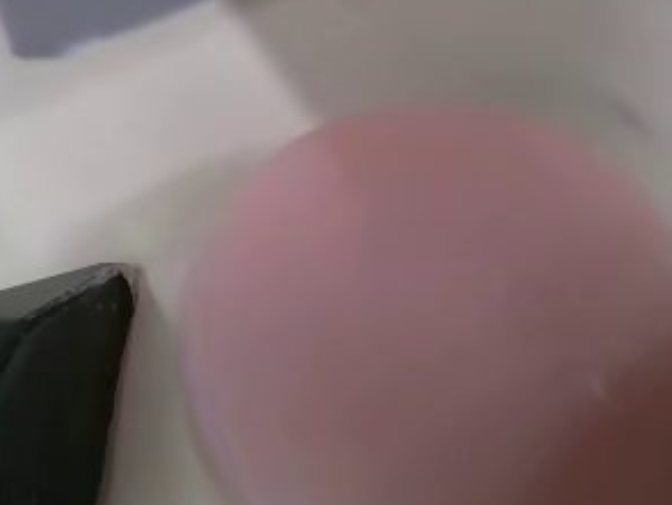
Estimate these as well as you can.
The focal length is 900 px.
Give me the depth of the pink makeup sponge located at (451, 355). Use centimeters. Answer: 9 centimeters
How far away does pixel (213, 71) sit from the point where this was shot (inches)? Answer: 4 inches
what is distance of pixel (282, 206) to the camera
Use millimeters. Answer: 97 millimeters
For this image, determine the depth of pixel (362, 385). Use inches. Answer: 3 inches
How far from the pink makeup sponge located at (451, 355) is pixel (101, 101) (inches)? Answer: 2 inches
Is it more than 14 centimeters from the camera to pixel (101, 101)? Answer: no
